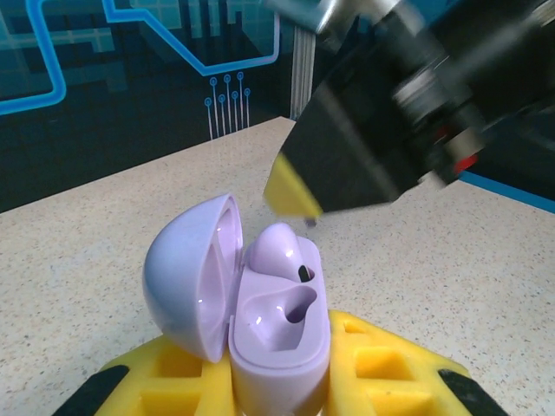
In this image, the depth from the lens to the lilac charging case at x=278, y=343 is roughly 0.067 metres.
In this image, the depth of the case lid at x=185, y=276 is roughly 0.058 metres.
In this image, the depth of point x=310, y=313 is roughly 0.068 metres.
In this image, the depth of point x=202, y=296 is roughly 0.063 metres.
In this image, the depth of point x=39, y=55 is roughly 0.479 metres.
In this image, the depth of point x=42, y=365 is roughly 0.318 metres.
